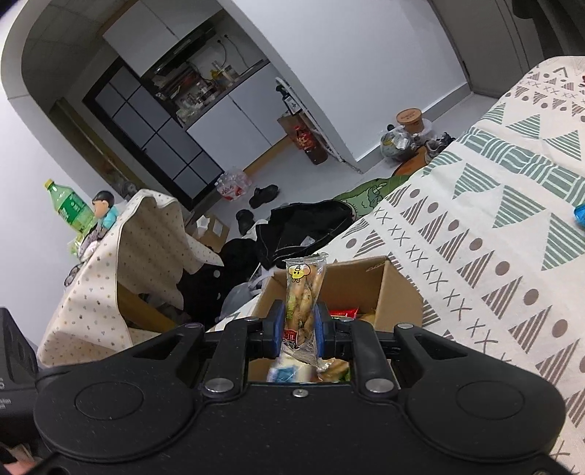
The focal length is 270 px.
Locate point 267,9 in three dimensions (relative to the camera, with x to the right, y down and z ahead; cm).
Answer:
(-14.0, -99.9, 86.1)

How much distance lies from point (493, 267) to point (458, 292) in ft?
0.152

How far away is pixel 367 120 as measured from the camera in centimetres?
124.0

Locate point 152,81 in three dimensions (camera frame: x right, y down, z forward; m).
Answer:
(-1.478, -1.588, 2.096)

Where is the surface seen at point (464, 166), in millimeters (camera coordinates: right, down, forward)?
(246, -110, 345)

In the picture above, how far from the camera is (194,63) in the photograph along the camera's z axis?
2152 mm

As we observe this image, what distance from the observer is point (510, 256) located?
22.3 cm

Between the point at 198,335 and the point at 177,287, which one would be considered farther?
the point at 177,287

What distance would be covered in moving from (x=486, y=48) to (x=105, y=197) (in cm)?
167.8

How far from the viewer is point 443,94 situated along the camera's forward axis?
4.005 feet

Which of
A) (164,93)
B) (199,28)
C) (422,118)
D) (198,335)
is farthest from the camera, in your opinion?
(164,93)

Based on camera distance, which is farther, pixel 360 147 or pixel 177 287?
pixel 360 147

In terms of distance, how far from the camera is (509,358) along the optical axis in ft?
0.553

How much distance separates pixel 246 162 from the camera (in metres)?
2.391

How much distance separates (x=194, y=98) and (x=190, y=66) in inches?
15.50

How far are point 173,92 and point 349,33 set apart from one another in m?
2.000

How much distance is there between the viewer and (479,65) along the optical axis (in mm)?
1011

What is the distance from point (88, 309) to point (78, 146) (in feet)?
8.393

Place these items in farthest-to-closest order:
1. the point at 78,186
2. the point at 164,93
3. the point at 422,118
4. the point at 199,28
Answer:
1. the point at 164,93
2. the point at 199,28
3. the point at 422,118
4. the point at 78,186

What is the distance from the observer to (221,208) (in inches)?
91.67

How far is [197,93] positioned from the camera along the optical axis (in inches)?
85.07

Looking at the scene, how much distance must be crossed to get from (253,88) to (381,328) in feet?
7.731

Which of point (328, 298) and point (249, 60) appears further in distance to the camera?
point (249, 60)
